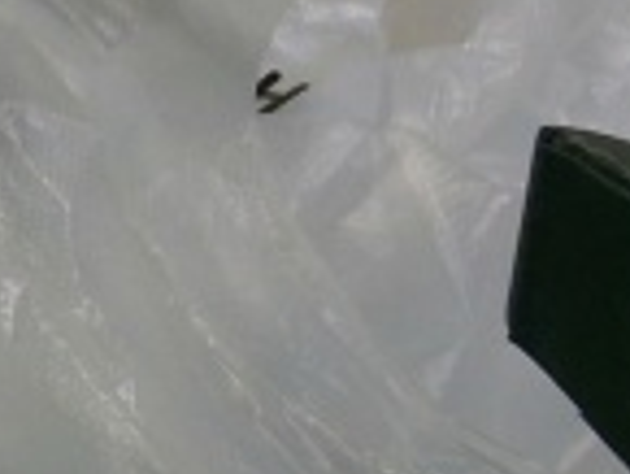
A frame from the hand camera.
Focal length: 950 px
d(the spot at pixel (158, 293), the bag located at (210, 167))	3 centimeters
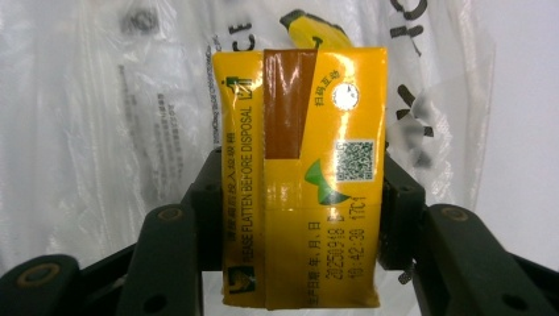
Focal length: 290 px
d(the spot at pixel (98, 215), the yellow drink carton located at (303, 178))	16 centimeters
